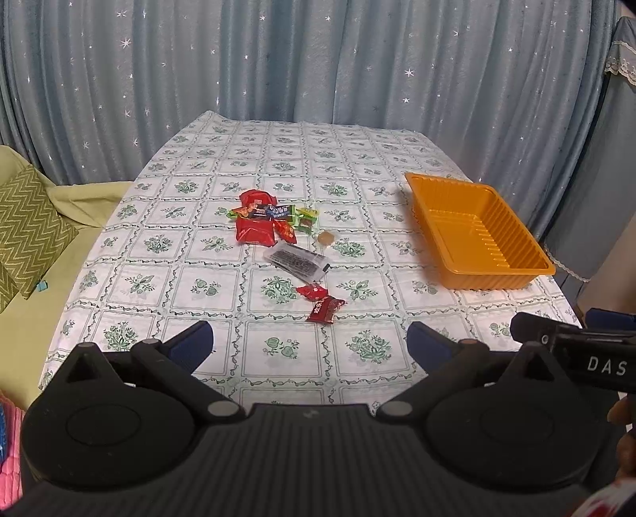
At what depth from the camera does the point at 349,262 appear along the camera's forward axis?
1.422ft

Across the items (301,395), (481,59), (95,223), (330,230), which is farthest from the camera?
(95,223)

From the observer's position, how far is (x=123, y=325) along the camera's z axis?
1.028 feet

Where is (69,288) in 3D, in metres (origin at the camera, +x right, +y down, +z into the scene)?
(-0.775, 0.120, 0.721)

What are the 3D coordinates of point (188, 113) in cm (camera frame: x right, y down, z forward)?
(-42.1, -47.8, 89.1)

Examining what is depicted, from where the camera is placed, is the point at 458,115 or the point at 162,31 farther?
the point at 458,115

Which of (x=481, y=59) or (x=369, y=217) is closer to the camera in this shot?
(x=369, y=217)

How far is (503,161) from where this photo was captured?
3.712ft

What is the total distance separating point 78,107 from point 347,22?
1022 mm

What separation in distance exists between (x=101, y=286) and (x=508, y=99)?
52.31 inches

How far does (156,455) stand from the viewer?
4.1 centimetres

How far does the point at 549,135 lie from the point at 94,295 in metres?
1.66

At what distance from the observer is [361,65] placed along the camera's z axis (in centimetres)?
84.6

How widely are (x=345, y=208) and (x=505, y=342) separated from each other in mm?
358

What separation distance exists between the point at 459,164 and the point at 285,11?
2.975 feet

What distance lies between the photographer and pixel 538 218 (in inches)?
47.86

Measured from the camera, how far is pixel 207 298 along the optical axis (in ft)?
1.19

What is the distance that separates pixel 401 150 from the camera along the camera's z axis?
2.594 feet

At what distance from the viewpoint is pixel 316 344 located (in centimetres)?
32.7

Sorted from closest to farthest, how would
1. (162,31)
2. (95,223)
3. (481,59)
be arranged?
1. (162,31)
2. (481,59)
3. (95,223)

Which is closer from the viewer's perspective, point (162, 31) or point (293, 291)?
point (293, 291)

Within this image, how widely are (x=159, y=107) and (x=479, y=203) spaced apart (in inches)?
40.03

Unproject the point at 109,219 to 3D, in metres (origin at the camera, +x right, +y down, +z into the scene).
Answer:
(-0.378, -0.061, 0.468)
